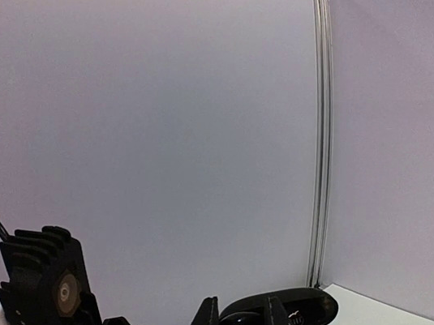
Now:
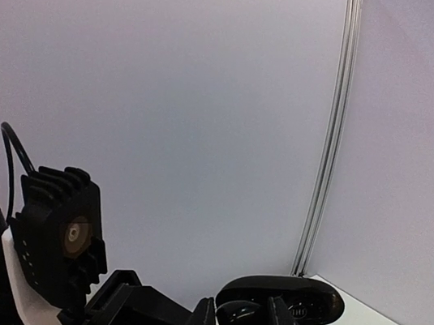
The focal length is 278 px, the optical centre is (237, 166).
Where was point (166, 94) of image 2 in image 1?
[144, 125]
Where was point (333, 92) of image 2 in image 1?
[316, 94]
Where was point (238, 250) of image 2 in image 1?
[246, 271]
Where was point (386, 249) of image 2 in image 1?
[399, 243]
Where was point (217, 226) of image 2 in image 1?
[220, 251]
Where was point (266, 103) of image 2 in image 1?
[249, 117]
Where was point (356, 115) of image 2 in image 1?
[343, 113]
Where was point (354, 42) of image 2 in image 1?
[328, 40]
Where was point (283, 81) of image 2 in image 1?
[263, 92]
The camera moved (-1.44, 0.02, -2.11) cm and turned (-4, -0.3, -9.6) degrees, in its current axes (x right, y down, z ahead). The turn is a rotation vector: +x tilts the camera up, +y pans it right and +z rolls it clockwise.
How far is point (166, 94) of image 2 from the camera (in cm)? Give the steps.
Match in image 1: (144, 125)
Lens distortion: too large to triangulate
Estimated depth ≈ 44.5 cm
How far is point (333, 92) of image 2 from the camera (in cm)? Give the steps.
Match in image 1: (316, 94)
Lens distortion: too large to triangulate
Estimated depth ≈ 69.7 cm
